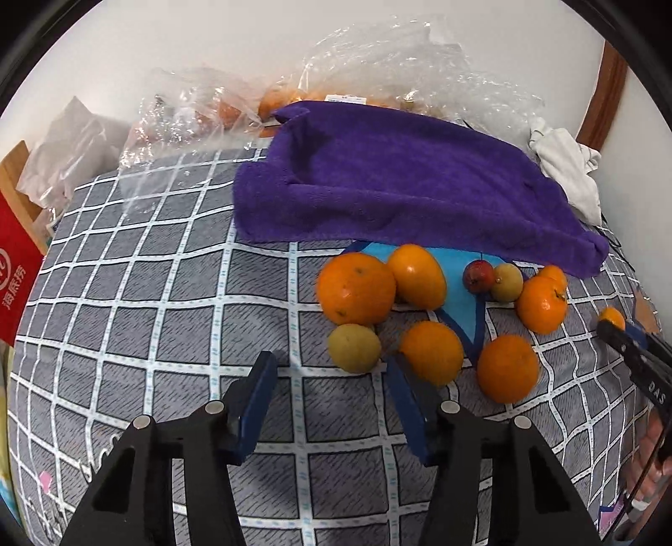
Prompt: Which is smaller in the real world: the pale yellow fruit at (353, 345) or the orange fruit at (355, 289)?
A) the pale yellow fruit
B) the orange fruit
Response: A

Prompt: With the pale yellow fruit at (353, 345) as the destination, does the purple towel at (344, 171) travel closer to the camera or farther from the camera?
A) farther
B) closer
Response: B

Prompt: In this photo, would you say the orange fruit at (355, 289) is down or up from the purple towel at (344, 171)?
A) down
B) up
Response: A

Prompt: Using the purple towel at (344, 171) as the baseline, is the orange fruit at (355, 289) closer to the camera or farther from it?
A) farther
B) closer
Response: B

Prompt: To get to the purple towel at (344, 171), does the pale yellow fruit at (353, 345) need to travel up or down in the frame?
A) down
B) up
Response: B

